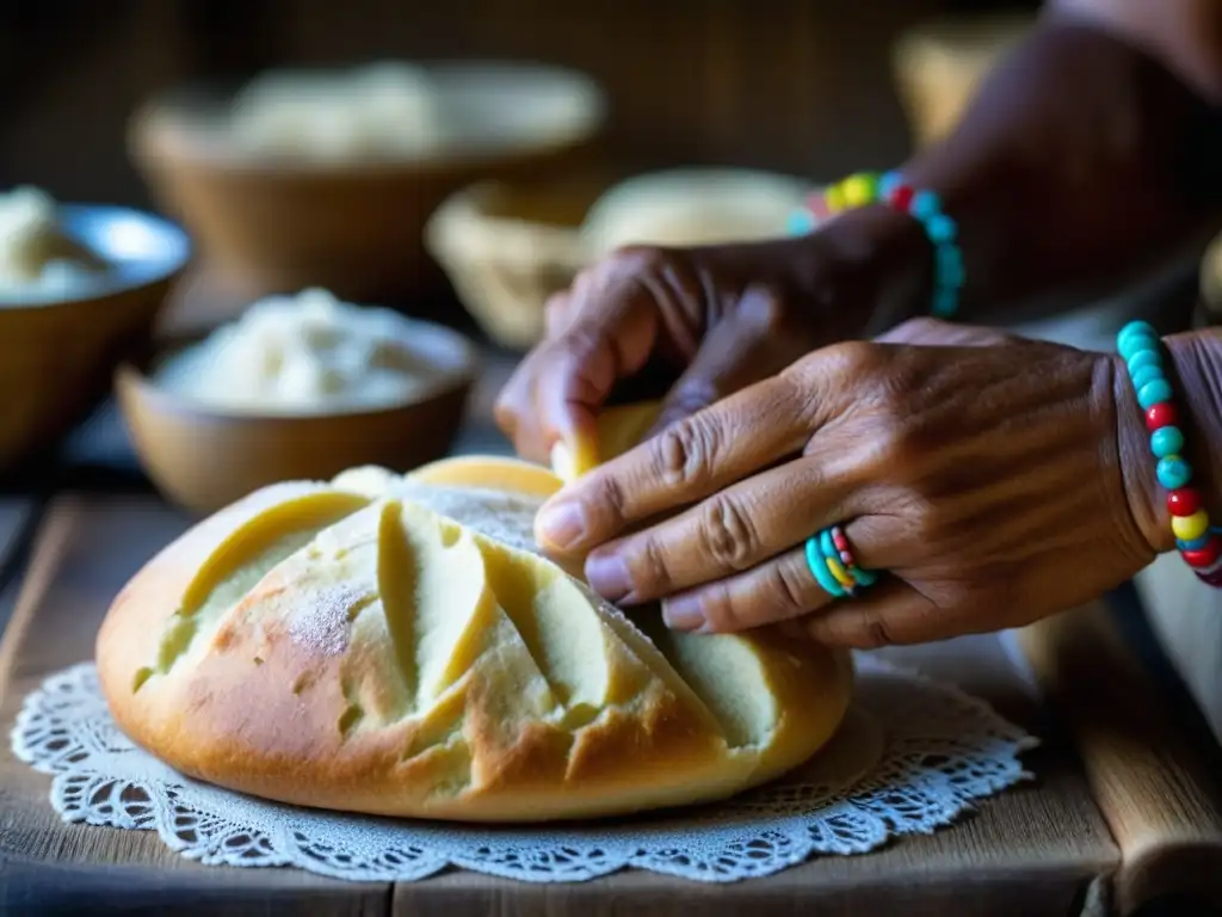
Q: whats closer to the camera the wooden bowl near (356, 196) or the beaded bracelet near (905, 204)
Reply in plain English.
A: The nearer one is the beaded bracelet.
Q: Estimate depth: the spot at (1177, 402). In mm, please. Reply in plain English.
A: It's about 686 mm away.
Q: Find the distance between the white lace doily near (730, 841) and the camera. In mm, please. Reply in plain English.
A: I'd estimate 677 mm.
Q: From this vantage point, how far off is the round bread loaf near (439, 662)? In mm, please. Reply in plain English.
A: 691 mm or so.
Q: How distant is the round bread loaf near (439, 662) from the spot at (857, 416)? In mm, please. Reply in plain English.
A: They're about 144 mm apart.
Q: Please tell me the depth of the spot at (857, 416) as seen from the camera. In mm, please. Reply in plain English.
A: Somewhere near 685 mm.
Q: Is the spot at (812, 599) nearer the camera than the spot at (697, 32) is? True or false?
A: true
